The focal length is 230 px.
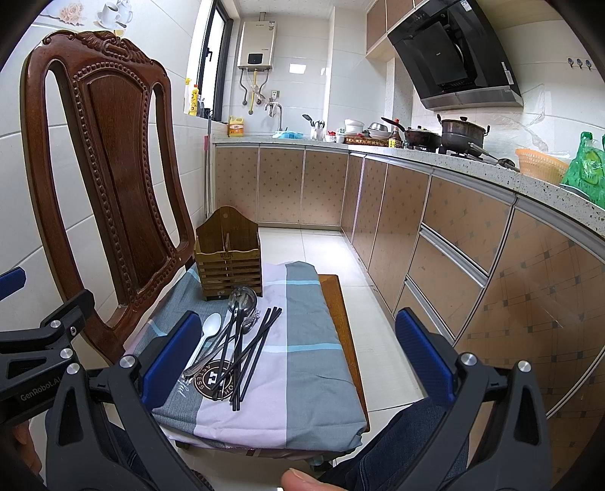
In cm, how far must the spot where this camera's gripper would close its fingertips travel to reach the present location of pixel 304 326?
33.6

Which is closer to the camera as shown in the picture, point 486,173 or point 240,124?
point 486,173

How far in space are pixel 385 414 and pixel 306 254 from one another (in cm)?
122.7

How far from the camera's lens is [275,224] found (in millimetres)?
2109

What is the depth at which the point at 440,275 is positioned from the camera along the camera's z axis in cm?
69.2

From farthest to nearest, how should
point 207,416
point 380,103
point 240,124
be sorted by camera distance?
point 240,124 → point 380,103 → point 207,416

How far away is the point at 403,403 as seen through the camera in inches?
25.55

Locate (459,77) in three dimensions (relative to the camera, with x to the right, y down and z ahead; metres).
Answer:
(0.941, -0.994, 0.855)

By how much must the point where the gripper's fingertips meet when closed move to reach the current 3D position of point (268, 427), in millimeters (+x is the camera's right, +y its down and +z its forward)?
(-44, 211, 115)

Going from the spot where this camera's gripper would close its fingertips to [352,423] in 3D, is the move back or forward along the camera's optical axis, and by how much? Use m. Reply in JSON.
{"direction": "forward", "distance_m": 0.123}

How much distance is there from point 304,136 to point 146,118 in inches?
73.51

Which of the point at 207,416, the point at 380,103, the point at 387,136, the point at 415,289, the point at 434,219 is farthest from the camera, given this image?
the point at 380,103

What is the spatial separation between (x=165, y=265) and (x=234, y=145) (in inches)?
63.97

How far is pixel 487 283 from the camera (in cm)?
46.5

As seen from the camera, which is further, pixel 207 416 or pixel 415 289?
pixel 415 289

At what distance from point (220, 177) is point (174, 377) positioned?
204.4cm

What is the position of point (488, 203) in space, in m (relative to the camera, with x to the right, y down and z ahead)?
(0.507, -0.113, 0.467)

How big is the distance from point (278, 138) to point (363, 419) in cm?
191.2

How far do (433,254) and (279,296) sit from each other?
0.57 metres

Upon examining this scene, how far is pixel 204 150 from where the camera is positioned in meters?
1.46

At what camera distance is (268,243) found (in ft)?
5.97

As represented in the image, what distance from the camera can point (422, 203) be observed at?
0.82 m

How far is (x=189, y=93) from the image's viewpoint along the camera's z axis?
1158mm

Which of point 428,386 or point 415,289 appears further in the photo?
point 415,289

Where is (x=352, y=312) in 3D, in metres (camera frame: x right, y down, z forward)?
(0.265, 0.342, 1.135)

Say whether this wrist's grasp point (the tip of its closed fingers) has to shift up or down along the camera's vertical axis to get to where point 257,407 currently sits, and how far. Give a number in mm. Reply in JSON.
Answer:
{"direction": "down", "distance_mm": 198}

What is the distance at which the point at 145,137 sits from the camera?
37.5 centimetres
